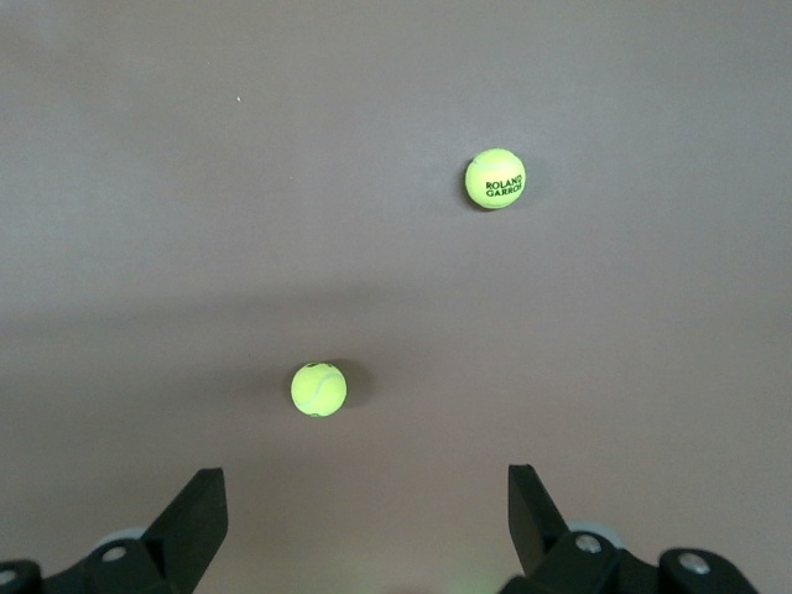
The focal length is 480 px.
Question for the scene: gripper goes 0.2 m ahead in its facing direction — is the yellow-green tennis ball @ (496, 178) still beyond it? yes
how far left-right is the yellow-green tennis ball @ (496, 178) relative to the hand right by 0.12 m
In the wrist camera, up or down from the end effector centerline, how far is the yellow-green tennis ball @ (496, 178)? up by 0.15 m
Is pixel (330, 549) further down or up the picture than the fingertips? down
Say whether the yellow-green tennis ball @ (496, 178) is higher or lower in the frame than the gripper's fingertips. higher
